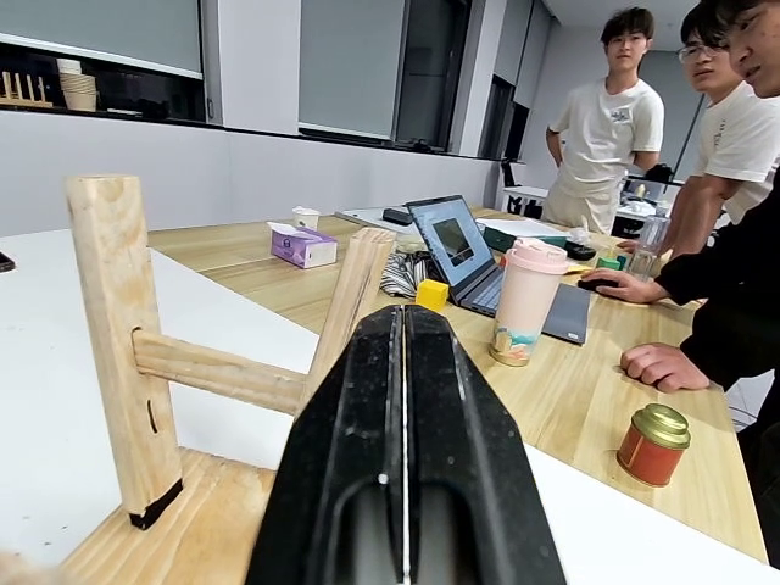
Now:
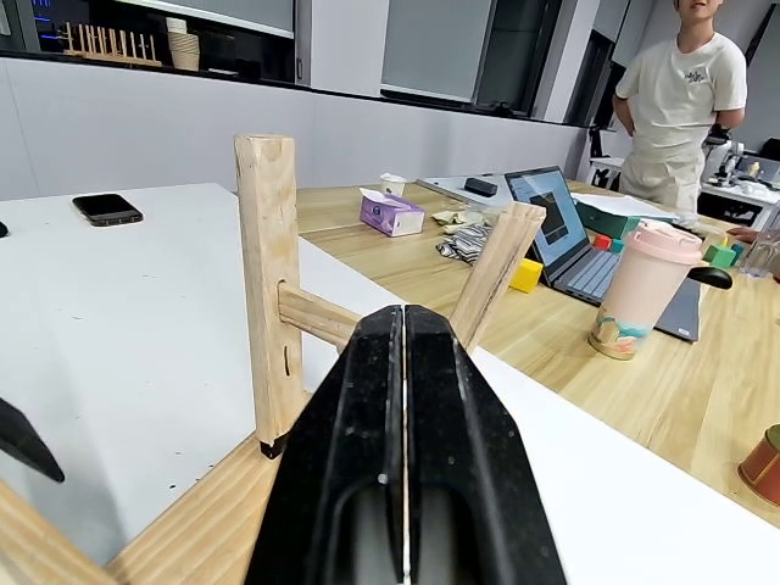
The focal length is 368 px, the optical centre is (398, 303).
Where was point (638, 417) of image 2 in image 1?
[529, 418]
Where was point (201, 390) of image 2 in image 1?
[60, 449]
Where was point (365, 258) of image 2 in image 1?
[272, 291]
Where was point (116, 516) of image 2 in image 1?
out of view
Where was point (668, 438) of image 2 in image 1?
[555, 434]
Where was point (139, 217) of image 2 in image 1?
[11, 266]
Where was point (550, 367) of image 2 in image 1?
hidden
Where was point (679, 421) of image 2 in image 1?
[566, 418]
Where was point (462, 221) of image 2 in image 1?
hidden
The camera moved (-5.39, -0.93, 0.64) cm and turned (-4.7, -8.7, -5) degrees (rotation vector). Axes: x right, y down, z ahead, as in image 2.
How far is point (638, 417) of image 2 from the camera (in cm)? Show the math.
Match in image 1: (529, 418)
Lens distortion: small
Without the rotation = (529, 418) rotated by (4.7, 8.7, 5) degrees = (582, 406)
Disparity in x = 582 − 638 = -56 px
Pixels from centre = 582 − 398 = 184 px
Depth = (focal length × move right − pixels from centre × move ahead) ÷ disparity = (368 × (-5.39) − 184 × 0.64) ÷ (-56) = (-1983.52 − 117.76) ÷ (-56) = -2101.28 ÷ (-56) = 37.5 cm
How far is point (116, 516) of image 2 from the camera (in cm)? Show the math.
Match in image 1: out of view, so can't triangulate
Estimated depth ≈ 23.5 cm
